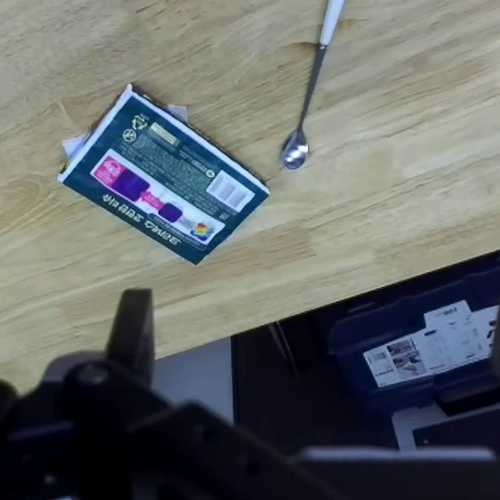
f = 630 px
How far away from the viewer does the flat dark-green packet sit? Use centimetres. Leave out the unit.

56.7

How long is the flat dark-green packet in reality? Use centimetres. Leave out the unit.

15.9

